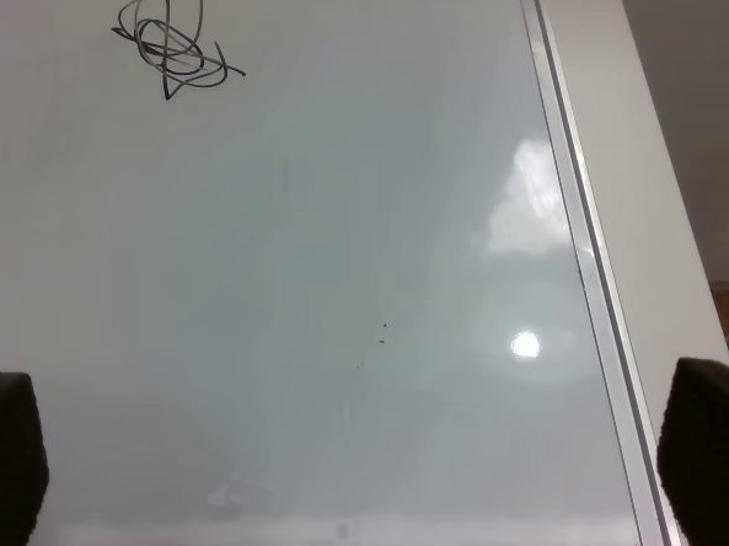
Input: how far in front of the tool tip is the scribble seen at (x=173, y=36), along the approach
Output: 0.416 meters forward.
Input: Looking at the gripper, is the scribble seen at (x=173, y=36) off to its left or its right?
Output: Left, no doubt.
